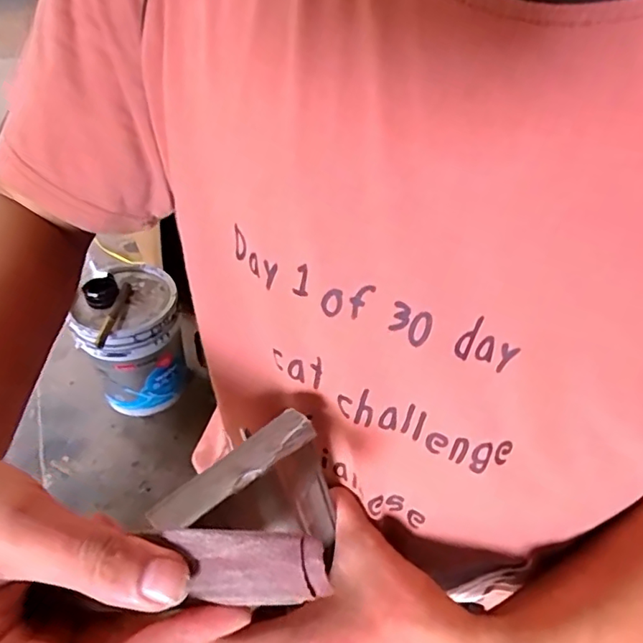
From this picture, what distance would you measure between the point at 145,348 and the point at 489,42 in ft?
4.73

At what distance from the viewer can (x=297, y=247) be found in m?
0.21

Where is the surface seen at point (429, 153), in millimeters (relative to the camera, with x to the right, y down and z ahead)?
(38, -59, 178)

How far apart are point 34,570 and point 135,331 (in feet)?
4.44

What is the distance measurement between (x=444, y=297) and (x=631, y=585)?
0.558 feet

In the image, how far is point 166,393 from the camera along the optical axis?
165.5 cm

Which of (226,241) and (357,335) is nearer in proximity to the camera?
(357,335)

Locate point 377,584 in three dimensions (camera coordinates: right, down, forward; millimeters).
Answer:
(25, 117, 227)

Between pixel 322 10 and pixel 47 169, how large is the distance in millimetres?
193

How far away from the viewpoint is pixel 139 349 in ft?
4.84

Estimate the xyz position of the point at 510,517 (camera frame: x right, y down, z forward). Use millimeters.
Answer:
(92, 95, 246)

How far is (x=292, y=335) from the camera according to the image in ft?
0.78

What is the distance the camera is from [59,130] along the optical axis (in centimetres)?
27.6

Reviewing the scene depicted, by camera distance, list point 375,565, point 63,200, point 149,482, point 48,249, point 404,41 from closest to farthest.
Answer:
point 404,41
point 375,565
point 63,200
point 48,249
point 149,482

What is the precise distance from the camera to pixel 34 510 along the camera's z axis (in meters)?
0.17

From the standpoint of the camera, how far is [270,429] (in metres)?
0.23

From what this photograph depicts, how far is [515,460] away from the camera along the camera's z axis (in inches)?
9.13

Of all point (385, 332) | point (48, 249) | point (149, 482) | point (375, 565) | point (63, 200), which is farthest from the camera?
point (149, 482)

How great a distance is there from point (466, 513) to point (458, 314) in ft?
0.34

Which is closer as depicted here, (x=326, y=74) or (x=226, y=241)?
(x=326, y=74)

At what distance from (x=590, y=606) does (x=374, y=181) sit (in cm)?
21.1

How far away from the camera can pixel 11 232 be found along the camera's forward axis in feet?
1.08

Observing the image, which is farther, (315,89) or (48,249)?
(48,249)
